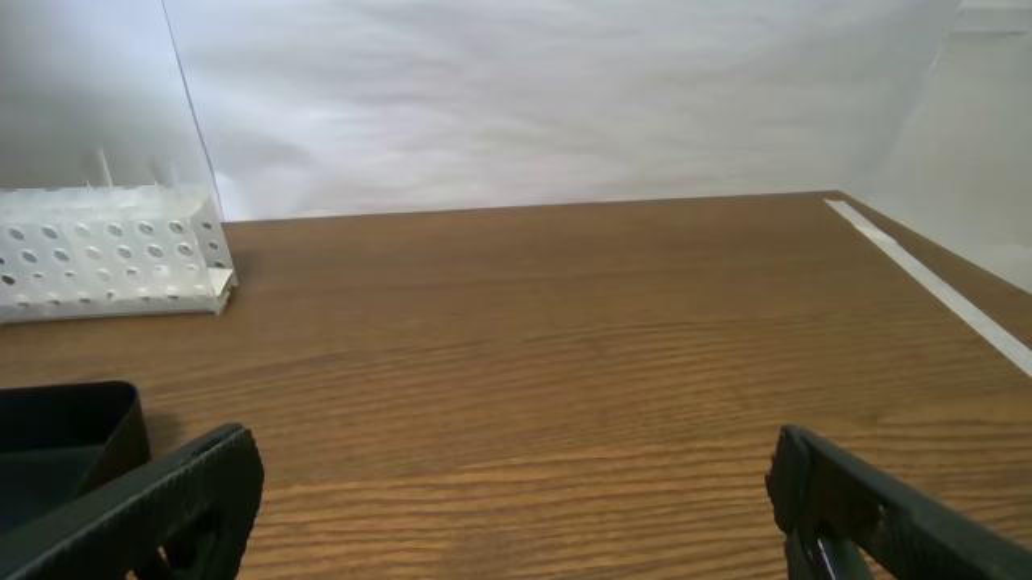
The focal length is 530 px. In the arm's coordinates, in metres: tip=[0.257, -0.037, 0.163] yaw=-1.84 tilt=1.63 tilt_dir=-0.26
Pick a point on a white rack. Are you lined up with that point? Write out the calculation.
White rack: at (113, 250)
Where the gripper would land, going straight down: below the image
Error right in the image: about -0.328 m
Error up in the image: about 0.269 m
Image right, in the arm's axes = (cos(yaw), sin(yaw)) = (cos(-1.84), sin(-1.84)) = (-0.266, -0.964)
Image up, in the arm's axes = (-sin(yaw), cos(yaw)) = (0.964, -0.266)
Move = error right * image right + error up * image up = -0.328 * (-0.266, -0.964) + 0.269 * (0.964, -0.266) = (0.347, 0.245) m
Target = tip + move = (0.257, -0.037) + (0.347, 0.245) = (0.604, 0.208) m
Distance to move = sqrt(0.347^2 + 0.245^2) = 0.425 m
Lined up (within 0.02 m)? 0.425 >= 0.02, so no
